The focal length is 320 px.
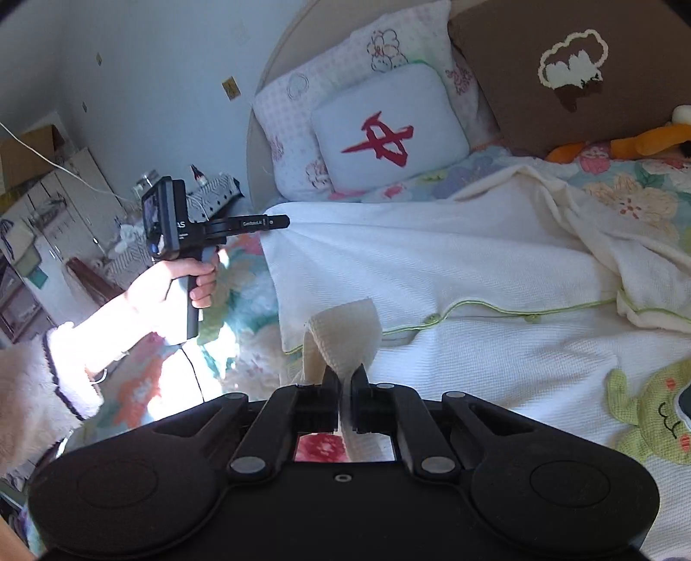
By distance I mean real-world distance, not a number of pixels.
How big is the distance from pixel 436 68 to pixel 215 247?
556mm

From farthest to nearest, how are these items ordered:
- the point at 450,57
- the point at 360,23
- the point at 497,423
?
the point at 360,23, the point at 450,57, the point at 497,423

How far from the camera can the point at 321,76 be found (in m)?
0.66

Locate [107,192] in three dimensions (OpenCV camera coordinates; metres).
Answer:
(-2.007, -0.918, 2.111)

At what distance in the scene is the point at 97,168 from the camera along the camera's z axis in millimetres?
2019

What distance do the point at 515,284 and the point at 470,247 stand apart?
0.224 feet

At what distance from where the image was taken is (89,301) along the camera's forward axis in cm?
144.1

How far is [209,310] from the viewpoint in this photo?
60.4cm

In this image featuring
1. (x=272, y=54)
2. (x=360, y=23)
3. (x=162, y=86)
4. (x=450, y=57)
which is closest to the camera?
(x=450, y=57)

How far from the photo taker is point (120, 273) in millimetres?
1014

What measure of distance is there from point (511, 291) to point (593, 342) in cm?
10.5

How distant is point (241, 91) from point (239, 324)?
95.1cm

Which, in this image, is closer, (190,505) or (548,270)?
(190,505)

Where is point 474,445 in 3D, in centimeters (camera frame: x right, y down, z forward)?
(3.0, 3.3, 6.2)

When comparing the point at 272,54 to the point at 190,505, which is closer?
the point at 190,505

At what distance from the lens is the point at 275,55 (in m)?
0.73

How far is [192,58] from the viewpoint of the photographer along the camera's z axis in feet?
3.07

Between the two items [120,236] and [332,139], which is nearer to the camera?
[332,139]

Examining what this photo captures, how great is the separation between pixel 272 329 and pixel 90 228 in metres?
2.58

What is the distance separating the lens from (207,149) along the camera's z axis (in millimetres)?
1266

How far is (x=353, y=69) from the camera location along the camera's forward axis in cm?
60.7

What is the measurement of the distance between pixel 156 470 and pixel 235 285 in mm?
607

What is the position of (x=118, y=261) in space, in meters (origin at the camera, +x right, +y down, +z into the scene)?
(-0.859, -0.145, 1.015)
